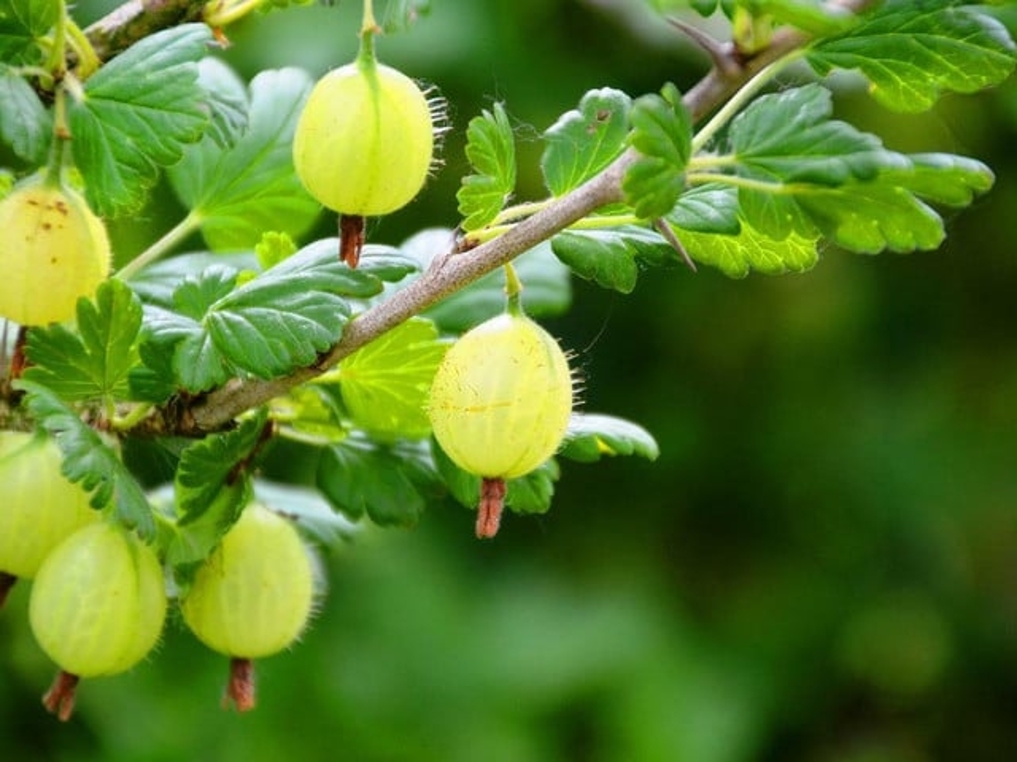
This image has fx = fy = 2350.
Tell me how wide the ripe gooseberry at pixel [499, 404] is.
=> About 1.8 cm.
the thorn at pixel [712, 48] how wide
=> About 0.2 cm.
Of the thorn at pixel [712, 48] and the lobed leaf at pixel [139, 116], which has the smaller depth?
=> The nearer one is the thorn.
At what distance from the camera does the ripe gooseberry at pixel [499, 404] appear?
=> I'd estimate 29.6 cm.
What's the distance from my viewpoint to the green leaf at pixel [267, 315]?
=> Around 30.7 cm.
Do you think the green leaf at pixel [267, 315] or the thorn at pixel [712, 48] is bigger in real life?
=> It's the green leaf.
